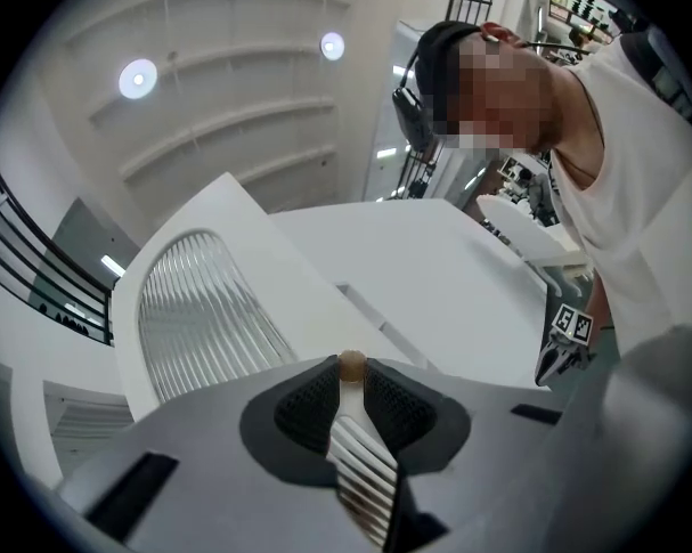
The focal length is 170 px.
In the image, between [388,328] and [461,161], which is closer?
[388,328]

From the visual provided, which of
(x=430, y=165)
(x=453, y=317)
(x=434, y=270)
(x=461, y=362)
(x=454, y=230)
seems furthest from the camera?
(x=430, y=165)

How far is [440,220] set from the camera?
178.1 cm

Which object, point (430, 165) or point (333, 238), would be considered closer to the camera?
point (333, 238)

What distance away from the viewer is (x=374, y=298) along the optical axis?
1.063m

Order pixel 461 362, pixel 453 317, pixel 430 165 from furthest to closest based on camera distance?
pixel 430 165 → pixel 453 317 → pixel 461 362

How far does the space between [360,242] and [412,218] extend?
0.760 m

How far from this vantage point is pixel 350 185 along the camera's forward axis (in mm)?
5226

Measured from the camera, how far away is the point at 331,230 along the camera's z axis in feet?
4.843

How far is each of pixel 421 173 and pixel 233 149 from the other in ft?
15.579

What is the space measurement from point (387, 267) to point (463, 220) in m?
1.497

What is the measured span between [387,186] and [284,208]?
3609 millimetres

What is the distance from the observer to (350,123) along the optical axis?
381.2 centimetres

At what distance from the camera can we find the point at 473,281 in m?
1.258

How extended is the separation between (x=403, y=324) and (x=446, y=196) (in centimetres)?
418.7

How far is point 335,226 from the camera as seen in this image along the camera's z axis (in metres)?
1.521

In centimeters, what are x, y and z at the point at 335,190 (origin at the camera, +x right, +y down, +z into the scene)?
(-35.7, -294.0, 551.5)

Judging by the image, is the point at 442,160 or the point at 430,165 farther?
the point at 430,165

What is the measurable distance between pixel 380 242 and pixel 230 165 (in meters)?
4.287

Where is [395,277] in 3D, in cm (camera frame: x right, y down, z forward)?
(34.5, 0.8, 118.2)

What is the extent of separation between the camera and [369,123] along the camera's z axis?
3661mm

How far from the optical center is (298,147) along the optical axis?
3.902m

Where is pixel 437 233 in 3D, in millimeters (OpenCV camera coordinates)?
(933, -443, 1605)
